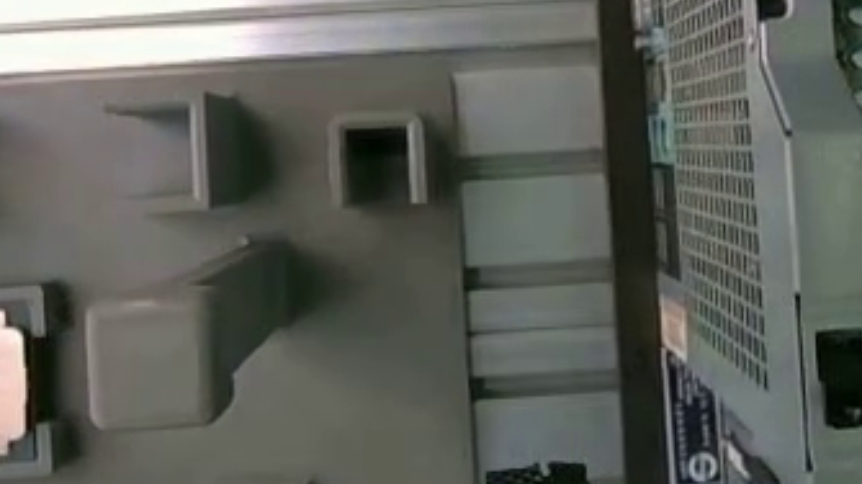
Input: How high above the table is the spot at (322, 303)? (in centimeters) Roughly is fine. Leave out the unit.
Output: 0
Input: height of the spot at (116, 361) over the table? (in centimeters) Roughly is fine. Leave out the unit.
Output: 14
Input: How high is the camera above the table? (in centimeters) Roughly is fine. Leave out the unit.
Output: 37
